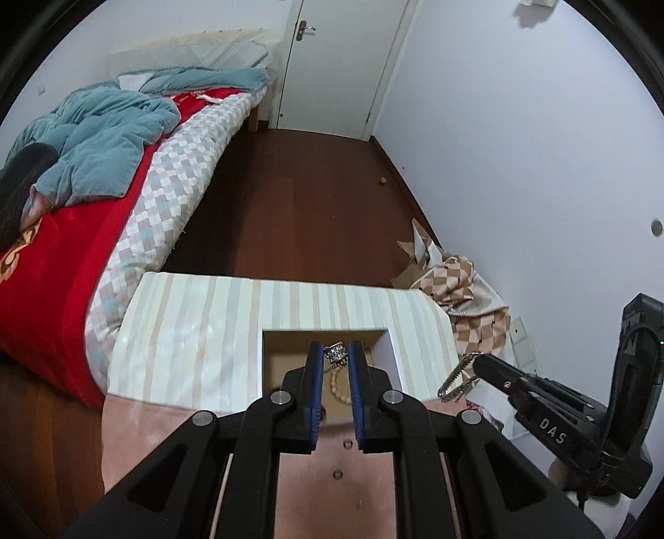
(1) Need depth of the white door at (340, 62) from the camera. In centimetres, please. A rough figure will do. Say it as you would aloud.
Solution: One hundred forty-seven centimetres
(2) i need the depth for the striped box at (187, 332)
In centimetres, please. A rough figure will do. Say it as you would aloud.
Solution: Thirty-three centimetres
(3) How far does the camera sit from point (491, 96) in centimetres? A rough figure will do. Say it as you would aloud.
Solution: Seventy-four centimetres
(4) what is distance between point (335, 469) and the white door at (340, 62)
In centimetres, please. A rough figure will do. Say it as you would aloud.
Solution: Two hundred thirty-two centimetres
(5) Point (514, 430) to point (491, 96), how far in centimetres? A rough figure will do. Say it as you would aloud.
Solution: One hundred thirty-six centimetres
